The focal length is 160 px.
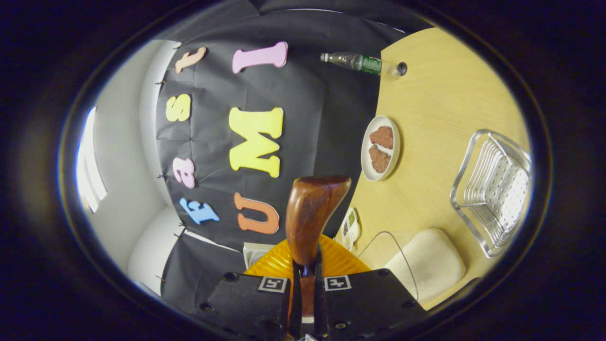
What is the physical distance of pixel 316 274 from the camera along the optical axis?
75mm

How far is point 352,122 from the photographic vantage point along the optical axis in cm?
60.3

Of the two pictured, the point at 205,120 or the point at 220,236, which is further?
the point at 220,236

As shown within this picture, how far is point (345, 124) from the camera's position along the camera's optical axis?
0.61m

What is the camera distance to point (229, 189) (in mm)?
822

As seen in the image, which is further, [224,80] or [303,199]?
[224,80]

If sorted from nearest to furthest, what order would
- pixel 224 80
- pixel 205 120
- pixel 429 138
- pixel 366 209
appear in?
pixel 429 138
pixel 366 209
pixel 224 80
pixel 205 120

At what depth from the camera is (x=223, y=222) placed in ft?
2.75

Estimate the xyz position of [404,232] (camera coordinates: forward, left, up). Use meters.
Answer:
(0.248, -0.213, -0.144)

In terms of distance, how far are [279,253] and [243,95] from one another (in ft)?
2.54

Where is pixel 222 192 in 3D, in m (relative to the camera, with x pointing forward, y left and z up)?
(0.844, 0.509, -0.141)

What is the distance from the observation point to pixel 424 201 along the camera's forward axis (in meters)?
0.21

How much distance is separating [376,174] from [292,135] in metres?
0.42

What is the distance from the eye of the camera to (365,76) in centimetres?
49.9

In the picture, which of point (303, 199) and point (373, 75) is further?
point (373, 75)

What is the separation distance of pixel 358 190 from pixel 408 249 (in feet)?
1.30

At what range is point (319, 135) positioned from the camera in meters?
0.65

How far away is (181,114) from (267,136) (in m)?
0.69

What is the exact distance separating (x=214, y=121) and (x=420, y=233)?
38.94 inches

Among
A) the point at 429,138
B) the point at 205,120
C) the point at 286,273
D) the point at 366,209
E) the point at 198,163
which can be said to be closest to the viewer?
the point at 286,273

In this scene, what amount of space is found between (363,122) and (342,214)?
535 mm

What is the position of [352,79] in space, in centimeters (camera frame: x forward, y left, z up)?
(51.5, -20.5, 45.4)

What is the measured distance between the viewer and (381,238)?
33.4 centimetres
